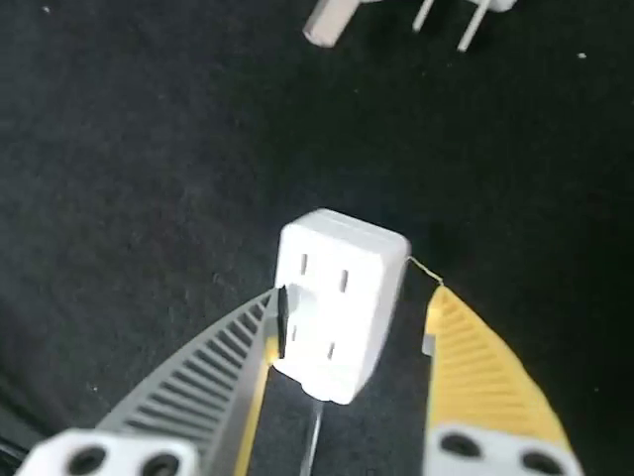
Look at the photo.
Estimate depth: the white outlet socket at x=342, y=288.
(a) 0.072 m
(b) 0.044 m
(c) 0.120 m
c
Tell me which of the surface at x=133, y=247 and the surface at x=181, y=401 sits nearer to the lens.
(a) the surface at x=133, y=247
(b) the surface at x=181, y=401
b
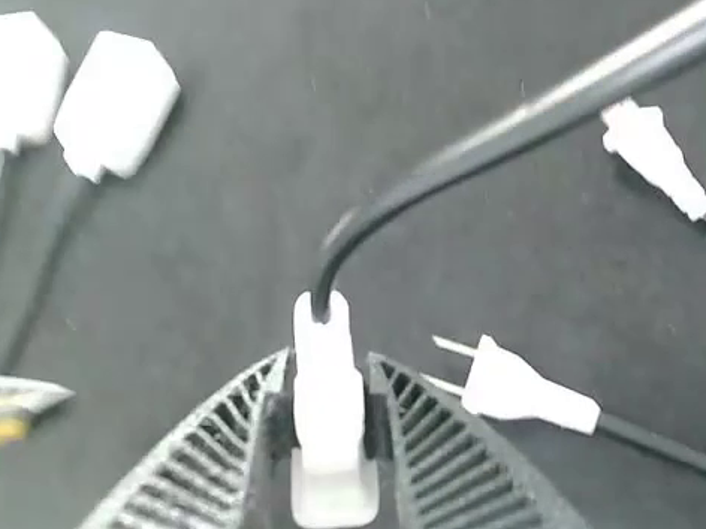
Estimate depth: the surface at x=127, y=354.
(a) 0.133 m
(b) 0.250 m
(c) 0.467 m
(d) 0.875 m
b
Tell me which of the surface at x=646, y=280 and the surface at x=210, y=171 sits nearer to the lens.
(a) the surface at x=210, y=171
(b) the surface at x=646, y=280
b
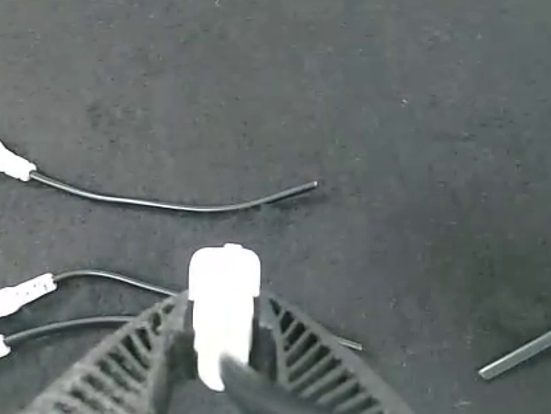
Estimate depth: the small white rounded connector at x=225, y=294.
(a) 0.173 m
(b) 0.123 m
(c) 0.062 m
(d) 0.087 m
b
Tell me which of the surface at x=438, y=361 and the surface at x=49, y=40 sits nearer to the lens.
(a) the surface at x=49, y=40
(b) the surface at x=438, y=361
b
